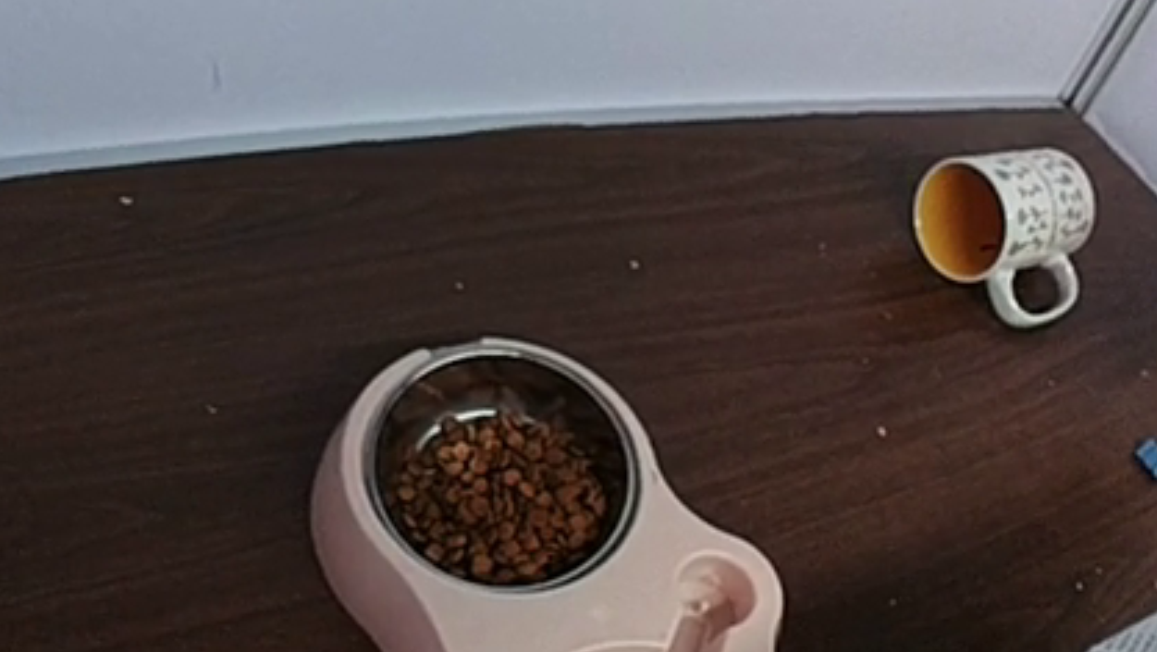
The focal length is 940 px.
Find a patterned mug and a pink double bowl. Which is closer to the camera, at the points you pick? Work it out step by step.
Patterned mug: at (1011, 212), depth ~ 60.1 cm
Pink double bowl: at (667, 620), depth ~ 35.2 cm
Comparison: 35.2 < 60.1
Closer to the camera: pink double bowl
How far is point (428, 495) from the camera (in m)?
0.391
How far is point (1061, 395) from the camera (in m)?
0.605
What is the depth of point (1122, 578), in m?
0.501
